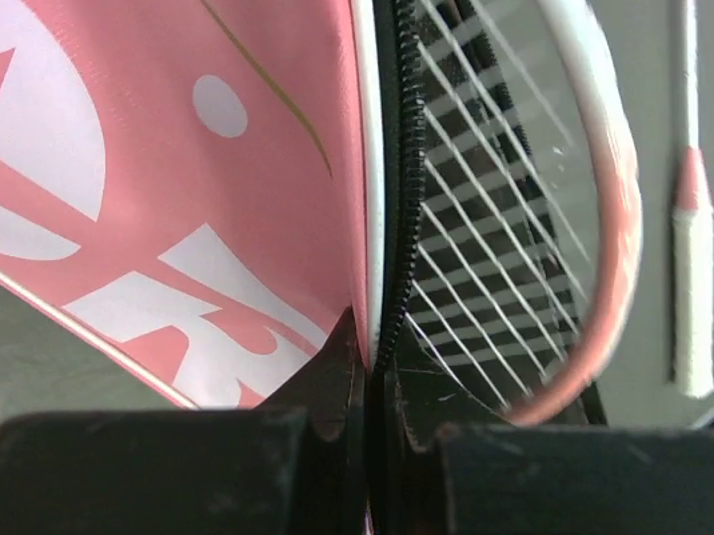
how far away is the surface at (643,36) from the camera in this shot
The surface at (643,36) sits about 32.2 centimetres away.
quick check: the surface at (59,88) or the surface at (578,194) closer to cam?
The surface at (59,88).
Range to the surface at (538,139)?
30.8 centimetres.
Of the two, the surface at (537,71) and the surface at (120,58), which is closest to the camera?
The surface at (120,58) is closer.
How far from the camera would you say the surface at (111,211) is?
20.5 centimetres.
